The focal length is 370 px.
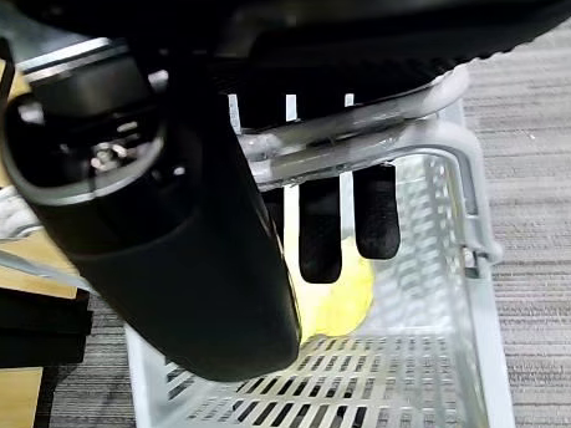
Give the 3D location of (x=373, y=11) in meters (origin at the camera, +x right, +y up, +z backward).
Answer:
(0.011, 0.026, -0.048)

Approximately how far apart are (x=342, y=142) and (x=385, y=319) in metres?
0.40

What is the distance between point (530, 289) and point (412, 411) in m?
0.37

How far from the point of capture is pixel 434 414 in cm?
28.6

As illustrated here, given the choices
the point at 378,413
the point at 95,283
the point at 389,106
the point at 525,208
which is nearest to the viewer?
the point at 95,283

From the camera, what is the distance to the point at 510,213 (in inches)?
23.19

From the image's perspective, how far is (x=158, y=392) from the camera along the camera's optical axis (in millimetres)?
299

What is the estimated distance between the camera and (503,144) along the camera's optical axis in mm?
628

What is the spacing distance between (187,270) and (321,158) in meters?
0.05

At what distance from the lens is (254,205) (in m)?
0.07

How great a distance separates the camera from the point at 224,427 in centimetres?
29.5

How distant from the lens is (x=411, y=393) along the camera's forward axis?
1.035 feet

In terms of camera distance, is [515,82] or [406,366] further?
[515,82]

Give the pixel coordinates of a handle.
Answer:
[336,156]

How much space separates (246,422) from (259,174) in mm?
270

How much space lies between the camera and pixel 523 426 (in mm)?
499

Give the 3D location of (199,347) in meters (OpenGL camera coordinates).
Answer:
(-0.018, -0.027, -0.078)

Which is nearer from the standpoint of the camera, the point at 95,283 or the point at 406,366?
the point at 95,283
